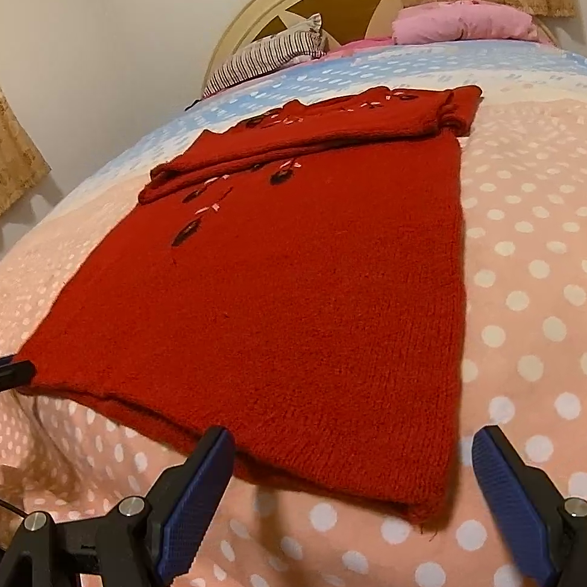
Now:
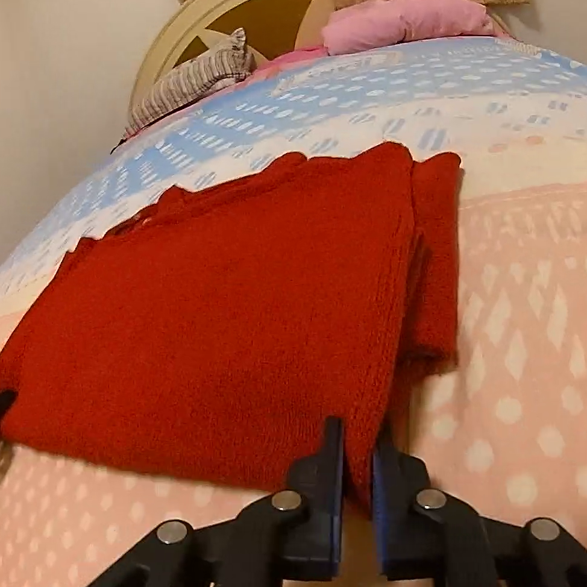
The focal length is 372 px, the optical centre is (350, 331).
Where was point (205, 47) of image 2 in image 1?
[284, 26]
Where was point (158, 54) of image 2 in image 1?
[239, 28]
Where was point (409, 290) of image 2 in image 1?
[447, 112]
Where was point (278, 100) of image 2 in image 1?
[359, 68]
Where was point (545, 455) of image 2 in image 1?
[501, 146]
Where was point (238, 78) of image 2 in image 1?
[314, 55]
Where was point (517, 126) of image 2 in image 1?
[522, 83]
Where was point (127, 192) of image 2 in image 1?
[238, 114]
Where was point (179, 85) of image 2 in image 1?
[260, 56]
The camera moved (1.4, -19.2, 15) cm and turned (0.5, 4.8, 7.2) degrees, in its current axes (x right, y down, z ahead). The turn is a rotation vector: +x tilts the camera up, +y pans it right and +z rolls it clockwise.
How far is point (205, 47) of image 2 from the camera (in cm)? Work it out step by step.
In image 1: (284, 26)
Lens distortion: too large to triangulate
Estimated depth: about 123.5 cm
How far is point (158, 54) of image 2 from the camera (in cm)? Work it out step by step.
In image 1: (239, 28)
Lens distortion: too large to triangulate
Estimated depth: about 123.4 cm
